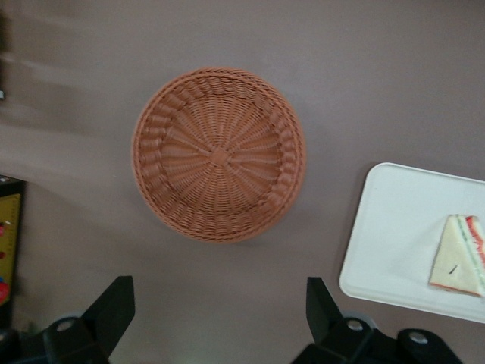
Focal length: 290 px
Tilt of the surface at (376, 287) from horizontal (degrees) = 0°
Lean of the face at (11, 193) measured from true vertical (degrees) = 3°
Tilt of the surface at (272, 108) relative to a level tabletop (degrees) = 65°
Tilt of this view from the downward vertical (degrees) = 9°
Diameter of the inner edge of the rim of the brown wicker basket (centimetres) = 27.4 cm
